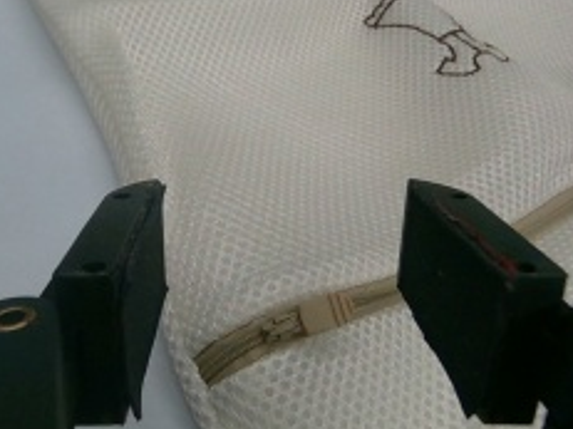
1. What's the depth to point 417,192 (cm)? Number only.
10.0
2. depth of point 110,105
I need it in cm. Number only.
22.3
3. How far back from point 142,269 is the emblem at 437,26 along the optical axis (cm)? Number only. It may not be in the frame, in which case answer 'n/a'.
20.6
